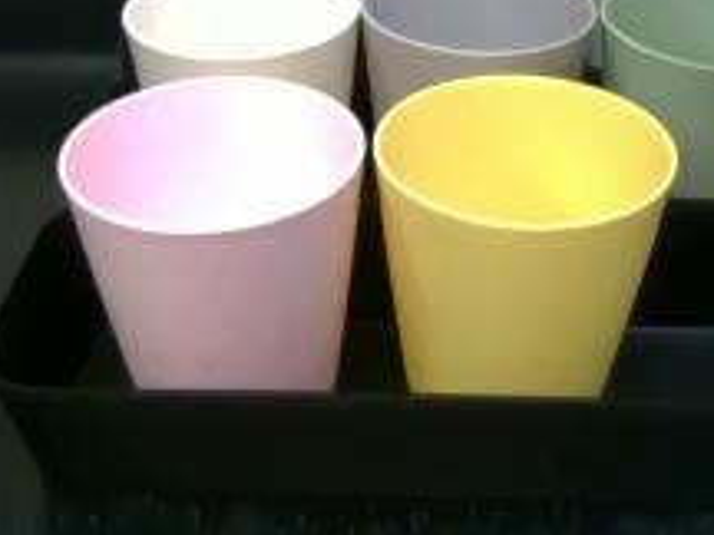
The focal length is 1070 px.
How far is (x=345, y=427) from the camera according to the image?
27.6cm

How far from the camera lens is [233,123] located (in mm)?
301

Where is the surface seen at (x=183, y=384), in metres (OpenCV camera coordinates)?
(-0.045, 0.030, 0.285)

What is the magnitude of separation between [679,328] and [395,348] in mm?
94

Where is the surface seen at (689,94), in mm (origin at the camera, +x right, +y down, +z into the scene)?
(105, -55, 334)

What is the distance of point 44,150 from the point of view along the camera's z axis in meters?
0.458

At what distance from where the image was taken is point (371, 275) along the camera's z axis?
0.348 metres

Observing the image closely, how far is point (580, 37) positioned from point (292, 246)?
14.4 cm

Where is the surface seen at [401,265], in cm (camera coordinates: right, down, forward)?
(1.2, -0.1, 27.9)

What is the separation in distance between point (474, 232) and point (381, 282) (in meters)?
0.101

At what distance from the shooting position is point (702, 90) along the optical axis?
33.0 cm

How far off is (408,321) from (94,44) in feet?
1.018

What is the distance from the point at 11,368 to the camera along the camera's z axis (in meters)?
0.299

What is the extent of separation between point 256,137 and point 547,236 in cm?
9.7

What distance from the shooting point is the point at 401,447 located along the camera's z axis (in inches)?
11.02

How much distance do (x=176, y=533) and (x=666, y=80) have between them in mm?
201

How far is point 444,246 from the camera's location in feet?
0.852

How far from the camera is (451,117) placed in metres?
0.303
